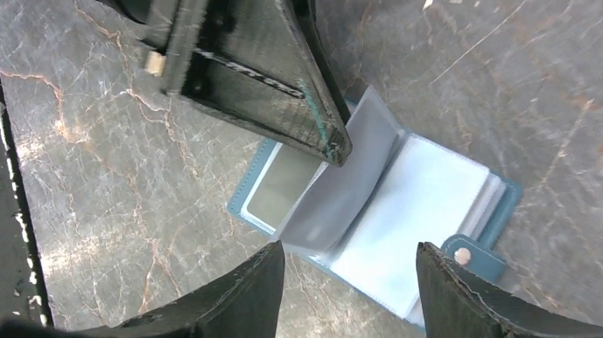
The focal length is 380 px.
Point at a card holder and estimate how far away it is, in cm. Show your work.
Location: (351, 215)
Edges: (337, 276), (425, 139)
Apparent span = √((425 - 337)² + (276 - 139)²) = 163 px
Physical span ≈ 9.6 cm
Depth = focal length × physical span / apparent span = 380 × 9.6 / 163 = 22.4 cm
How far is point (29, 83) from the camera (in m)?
0.30
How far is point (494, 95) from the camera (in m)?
0.23
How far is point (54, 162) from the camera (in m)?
0.29
